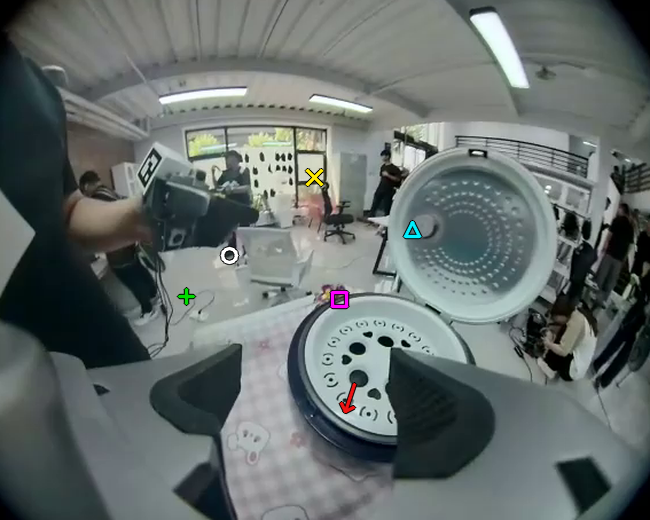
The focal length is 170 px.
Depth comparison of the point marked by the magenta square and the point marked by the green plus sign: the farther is the point marked by the green plus sign.
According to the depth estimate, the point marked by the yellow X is 461.9 centimeters from the camera.
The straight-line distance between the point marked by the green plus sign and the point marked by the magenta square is 234.9 centimeters.
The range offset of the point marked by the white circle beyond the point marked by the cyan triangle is 257.8 centimeters.
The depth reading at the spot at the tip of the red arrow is 14.1 centimeters.
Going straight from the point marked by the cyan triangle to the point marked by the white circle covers 318.7 centimeters.
